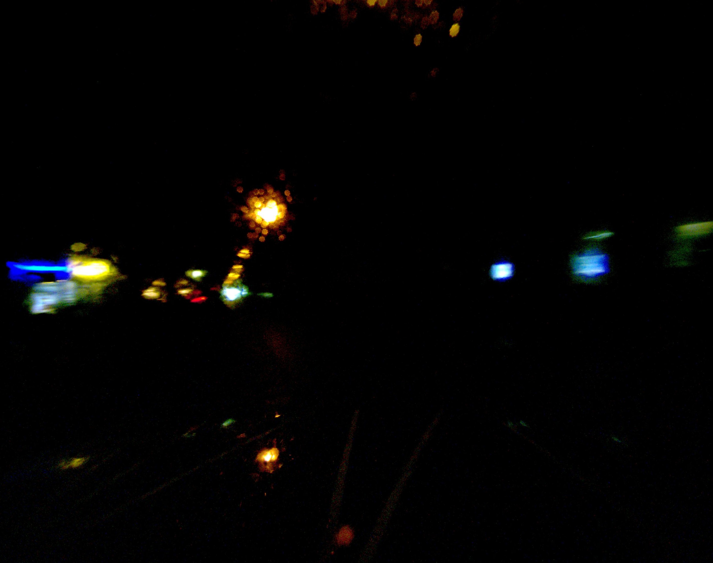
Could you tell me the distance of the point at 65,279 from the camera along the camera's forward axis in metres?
9.41

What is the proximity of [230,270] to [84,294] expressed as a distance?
6872cm

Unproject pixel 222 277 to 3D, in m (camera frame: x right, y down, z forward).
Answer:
(-35.57, -1.85, 65.86)

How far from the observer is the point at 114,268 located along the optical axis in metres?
9.22

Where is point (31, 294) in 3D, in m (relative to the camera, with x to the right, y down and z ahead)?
(-7.82, 0.25, 6.00)

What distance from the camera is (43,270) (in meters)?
9.21

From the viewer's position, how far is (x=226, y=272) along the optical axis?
67.1m

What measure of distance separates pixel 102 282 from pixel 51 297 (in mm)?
1570

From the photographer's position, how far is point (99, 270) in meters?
9.87

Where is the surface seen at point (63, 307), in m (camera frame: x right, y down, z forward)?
(-11.20, 0.87, 9.52)

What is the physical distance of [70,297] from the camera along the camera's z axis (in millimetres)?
10920

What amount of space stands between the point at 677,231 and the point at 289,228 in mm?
48616

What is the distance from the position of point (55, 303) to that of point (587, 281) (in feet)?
64.8

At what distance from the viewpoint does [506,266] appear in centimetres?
1208

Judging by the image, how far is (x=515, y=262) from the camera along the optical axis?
1114cm

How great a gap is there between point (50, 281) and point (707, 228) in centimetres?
2147

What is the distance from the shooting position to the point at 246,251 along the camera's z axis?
47404mm

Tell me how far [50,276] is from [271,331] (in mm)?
8367
